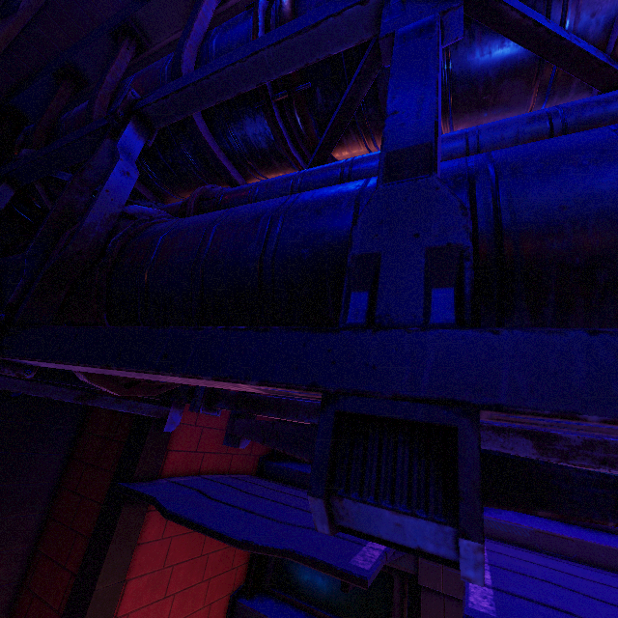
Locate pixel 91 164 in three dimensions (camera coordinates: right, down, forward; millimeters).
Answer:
(-1881, -1247, 2670)

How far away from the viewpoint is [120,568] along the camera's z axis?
4.88m

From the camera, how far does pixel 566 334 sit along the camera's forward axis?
683 millimetres

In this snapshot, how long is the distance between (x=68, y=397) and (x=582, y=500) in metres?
4.24

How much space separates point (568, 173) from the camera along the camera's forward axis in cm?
111

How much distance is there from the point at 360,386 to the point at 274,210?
1.26 metres

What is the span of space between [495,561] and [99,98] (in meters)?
7.85

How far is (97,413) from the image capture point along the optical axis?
21.1 ft

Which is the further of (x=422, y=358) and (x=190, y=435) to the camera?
(x=190, y=435)

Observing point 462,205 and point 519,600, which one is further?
point 519,600

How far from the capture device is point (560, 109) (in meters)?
2.07

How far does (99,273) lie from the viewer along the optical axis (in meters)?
2.18

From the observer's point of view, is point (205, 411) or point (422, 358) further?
point (205, 411)

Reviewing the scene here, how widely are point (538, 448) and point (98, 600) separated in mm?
6289

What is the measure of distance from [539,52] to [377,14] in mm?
1149

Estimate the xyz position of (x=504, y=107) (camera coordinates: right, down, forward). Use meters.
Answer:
(1.68, -1.73, 2.65)

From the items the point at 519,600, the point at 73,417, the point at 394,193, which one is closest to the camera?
the point at 394,193

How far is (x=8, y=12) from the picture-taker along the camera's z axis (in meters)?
4.92

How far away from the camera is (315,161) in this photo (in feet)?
10.3

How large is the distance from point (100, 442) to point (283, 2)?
24.1ft

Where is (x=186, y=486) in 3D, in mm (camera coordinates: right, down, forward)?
(-2128, 3087, 5383)

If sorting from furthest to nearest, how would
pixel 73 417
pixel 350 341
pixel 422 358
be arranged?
pixel 73 417 → pixel 350 341 → pixel 422 358

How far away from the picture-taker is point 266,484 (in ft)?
22.5
